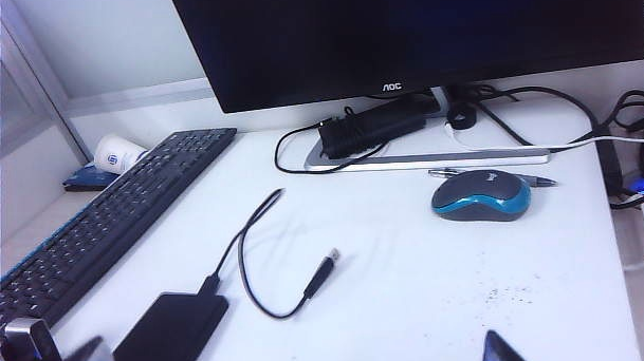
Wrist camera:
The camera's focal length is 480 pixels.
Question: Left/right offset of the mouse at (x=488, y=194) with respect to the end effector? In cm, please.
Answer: 14.3 to the right

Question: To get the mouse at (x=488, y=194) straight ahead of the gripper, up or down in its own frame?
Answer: down

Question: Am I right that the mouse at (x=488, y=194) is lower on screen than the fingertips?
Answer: no

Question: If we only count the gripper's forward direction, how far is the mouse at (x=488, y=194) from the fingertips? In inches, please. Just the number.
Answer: 12.7

